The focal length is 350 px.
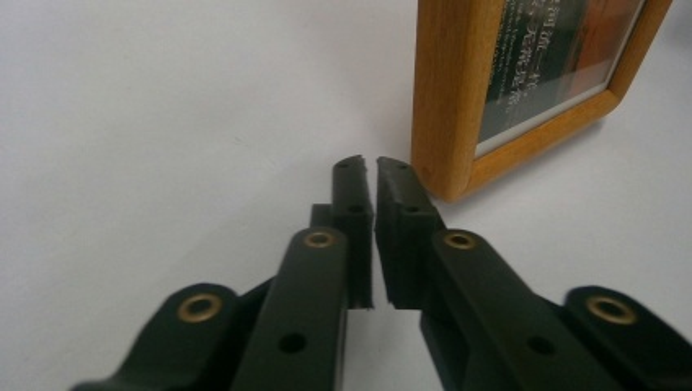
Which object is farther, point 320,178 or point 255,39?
point 255,39

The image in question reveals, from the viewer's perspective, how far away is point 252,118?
0.483 feet

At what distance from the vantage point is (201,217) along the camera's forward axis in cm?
12.2

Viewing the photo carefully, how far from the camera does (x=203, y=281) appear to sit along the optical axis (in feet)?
0.367

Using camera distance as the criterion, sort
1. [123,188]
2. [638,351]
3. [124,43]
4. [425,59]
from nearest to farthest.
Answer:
1. [638,351]
2. [425,59]
3. [123,188]
4. [124,43]

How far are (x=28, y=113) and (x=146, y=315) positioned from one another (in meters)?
0.093

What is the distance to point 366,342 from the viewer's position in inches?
4.38

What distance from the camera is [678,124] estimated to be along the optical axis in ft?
0.617

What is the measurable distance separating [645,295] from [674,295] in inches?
0.52

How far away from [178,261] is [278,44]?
4.44 inches

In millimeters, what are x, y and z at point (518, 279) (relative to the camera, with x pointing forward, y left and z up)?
(63, -31, -15)

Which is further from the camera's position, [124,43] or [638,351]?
[124,43]

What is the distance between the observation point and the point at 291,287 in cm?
6.2

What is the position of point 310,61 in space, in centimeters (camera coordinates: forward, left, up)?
(17.0, 1.6, 6.4)

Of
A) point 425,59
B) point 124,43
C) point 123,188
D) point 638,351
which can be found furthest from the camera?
point 124,43

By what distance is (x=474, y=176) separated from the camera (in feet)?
0.414

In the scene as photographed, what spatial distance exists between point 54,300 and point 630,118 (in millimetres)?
260

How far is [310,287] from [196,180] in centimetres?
8.5

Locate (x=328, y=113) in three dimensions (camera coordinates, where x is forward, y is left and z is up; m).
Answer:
(0.156, 0.007, 0.036)

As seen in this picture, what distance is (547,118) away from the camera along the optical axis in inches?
5.65

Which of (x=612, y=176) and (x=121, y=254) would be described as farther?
(x=612, y=176)

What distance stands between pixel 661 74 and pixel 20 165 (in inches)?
12.56

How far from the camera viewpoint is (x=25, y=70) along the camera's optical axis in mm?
140
